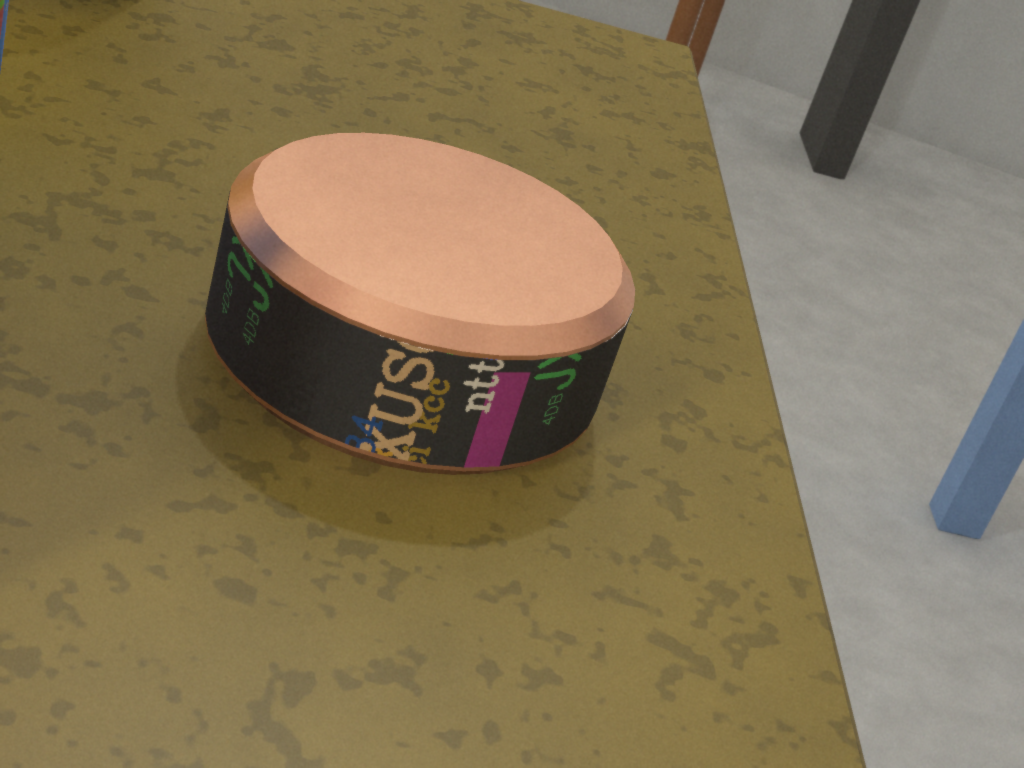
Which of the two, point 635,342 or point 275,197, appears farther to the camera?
point 635,342

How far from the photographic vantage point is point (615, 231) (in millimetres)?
433

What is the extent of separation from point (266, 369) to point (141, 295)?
0.156ft

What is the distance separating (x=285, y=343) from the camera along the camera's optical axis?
0.30m

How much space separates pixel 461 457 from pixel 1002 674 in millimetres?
1484

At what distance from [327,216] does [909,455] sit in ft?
5.81

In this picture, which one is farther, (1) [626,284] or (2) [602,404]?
(2) [602,404]

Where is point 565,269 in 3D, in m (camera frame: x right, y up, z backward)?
(0.011, 0.023, -0.327)

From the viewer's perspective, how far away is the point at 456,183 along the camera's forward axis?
1.138ft

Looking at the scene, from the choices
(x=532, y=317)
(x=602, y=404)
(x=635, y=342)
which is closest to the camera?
(x=532, y=317)

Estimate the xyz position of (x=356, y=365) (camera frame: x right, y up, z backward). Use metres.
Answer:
(-0.029, 0.003, -0.300)

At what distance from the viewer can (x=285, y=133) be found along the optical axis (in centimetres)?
42.8

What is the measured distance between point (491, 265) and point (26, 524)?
0.10 metres

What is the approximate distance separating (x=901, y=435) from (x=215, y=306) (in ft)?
5.92

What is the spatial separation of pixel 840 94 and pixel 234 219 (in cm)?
246.5

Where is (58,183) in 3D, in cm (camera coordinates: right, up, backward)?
(-10.4, 4.6, -37.2)

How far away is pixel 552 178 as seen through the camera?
451 millimetres

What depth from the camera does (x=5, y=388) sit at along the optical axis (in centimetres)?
30.2

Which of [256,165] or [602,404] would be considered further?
[602,404]

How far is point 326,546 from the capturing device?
0.29 metres

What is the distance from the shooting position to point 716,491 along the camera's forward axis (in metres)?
0.34

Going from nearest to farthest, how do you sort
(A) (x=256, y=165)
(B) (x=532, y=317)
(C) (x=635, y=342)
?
(B) (x=532, y=317)
(A) (x=256, y=165)
(C) (x=635, y=342)

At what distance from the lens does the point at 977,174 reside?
9.645ft
